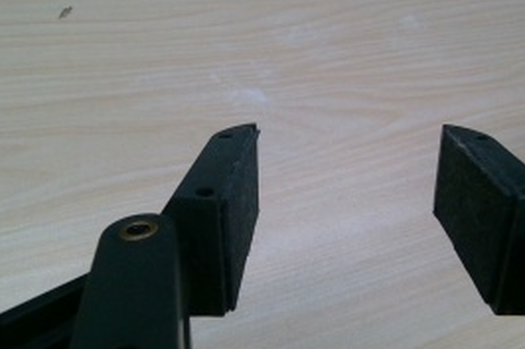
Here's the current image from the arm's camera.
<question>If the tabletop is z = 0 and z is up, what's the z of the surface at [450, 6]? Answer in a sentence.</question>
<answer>Measured up from the tabletop, the surface at [450, 6] is at 0.0cm.</answer>
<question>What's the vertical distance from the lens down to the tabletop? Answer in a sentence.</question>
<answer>The camera is 18.1cm above the tabletop.</answer>
